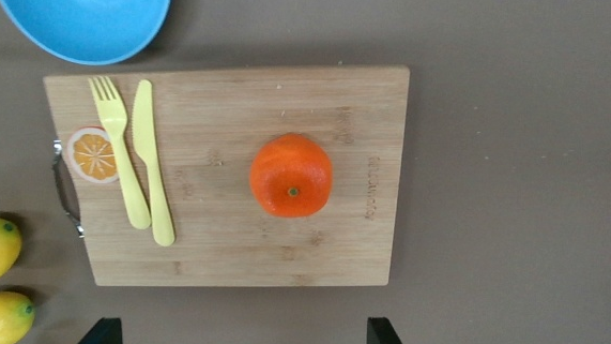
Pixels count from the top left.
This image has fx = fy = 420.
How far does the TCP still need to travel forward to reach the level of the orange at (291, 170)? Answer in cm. 18 cm
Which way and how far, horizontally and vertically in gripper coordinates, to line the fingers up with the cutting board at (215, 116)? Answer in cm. 4 cm left; 9 cm up
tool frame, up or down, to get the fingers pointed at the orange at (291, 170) up
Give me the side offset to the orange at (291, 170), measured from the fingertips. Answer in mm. 26 mm right
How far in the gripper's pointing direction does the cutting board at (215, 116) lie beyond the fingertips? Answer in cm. 23 cm
